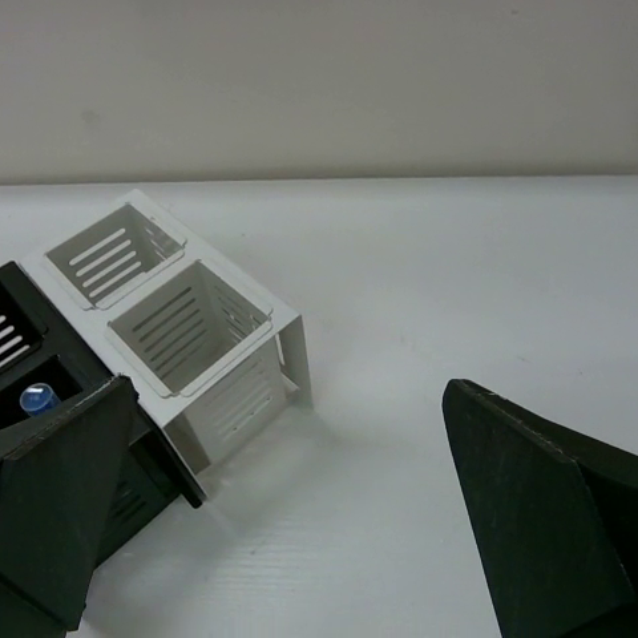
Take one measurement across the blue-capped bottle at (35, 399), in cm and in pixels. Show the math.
Actual size ≈ 1.7 cm
Opposite edges: (22, 406), (53, 391)
Apparent size = sqrt((53 - 22)^2 + (406 - 391)^2) = 34 px
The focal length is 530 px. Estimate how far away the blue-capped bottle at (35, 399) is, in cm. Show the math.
Distance from the camera = focal length * actual size / apparent size = 530 * 1.7 / 34 = 26.5 cm
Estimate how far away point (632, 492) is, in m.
0.067
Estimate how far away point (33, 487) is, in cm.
9.4
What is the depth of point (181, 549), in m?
0.368
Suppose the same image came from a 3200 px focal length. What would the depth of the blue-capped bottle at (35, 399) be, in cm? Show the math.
Distance from the camera = focal length * actual size / apparent size = 3200 * 1.7 / 34 = 160.0 cm
